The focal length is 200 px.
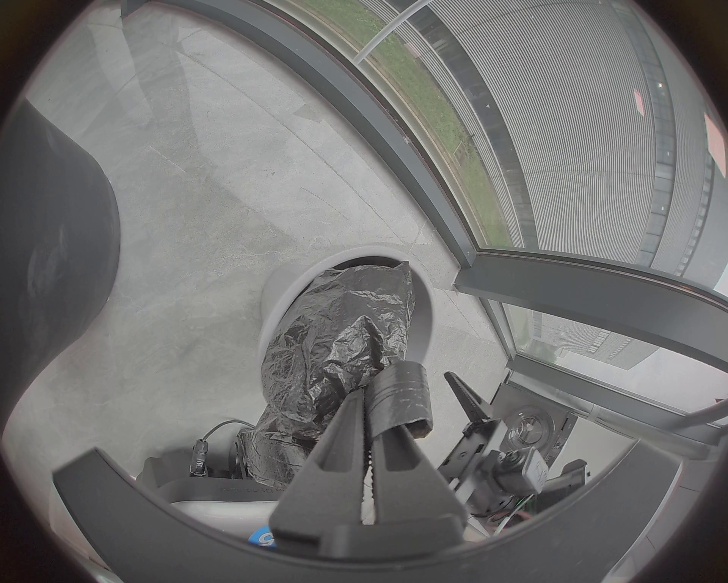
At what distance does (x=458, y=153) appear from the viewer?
0.394m

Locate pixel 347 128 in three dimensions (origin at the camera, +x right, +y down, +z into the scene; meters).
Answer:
(-0.037, -0.372, 0.367)

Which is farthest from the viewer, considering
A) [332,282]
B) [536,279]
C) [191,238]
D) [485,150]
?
[536,279]

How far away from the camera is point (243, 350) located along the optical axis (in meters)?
0.348

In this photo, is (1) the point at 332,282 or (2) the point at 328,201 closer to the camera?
(1) the point at 332,282

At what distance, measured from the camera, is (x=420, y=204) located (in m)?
0.520

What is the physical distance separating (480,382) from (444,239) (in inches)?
44.07

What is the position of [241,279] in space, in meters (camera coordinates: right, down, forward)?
(-0.225, -0.023, 0.325)

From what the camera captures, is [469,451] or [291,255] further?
[291,255]

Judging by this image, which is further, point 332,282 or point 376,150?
point 376,150

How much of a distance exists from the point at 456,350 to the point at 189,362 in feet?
3.056

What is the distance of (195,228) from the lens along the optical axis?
0.859ft

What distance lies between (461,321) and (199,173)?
0.950 metres

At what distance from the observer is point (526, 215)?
42.2 cm

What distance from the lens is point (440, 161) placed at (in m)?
0.447

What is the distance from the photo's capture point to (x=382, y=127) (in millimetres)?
363

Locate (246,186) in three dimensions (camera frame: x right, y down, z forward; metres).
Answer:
(-0.211, -0.190, 0.295)

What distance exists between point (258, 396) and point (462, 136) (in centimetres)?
74.8

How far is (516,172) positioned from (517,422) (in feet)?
6.659

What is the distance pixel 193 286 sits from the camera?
0.912 ft

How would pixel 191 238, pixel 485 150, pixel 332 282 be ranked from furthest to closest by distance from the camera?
pixel 485 150 > pixel 191 238 > pixel 332 282

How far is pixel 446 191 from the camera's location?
51.3 cm

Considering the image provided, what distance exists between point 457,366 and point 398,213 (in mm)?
767
